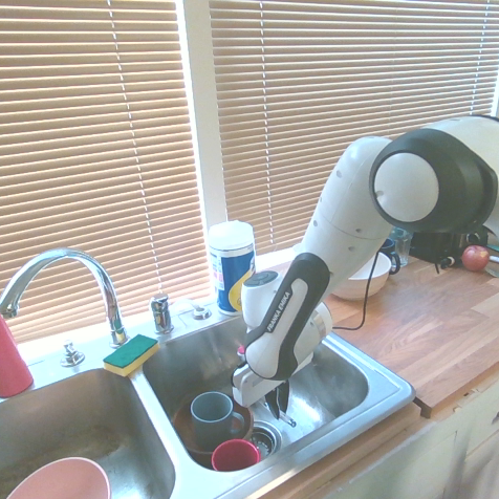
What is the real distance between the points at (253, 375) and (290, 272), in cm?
30.9
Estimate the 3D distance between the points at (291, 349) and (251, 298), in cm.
15.0
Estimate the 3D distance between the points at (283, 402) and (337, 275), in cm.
44.4
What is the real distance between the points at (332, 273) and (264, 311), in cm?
22.5
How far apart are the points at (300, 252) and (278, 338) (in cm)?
14.3
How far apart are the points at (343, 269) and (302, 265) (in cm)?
5.7
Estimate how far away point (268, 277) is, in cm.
76.8
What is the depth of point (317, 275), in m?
0.572
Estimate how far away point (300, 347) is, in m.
0.672
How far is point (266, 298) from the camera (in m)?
0.754
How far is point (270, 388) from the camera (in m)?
0.856
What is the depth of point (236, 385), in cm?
81.0
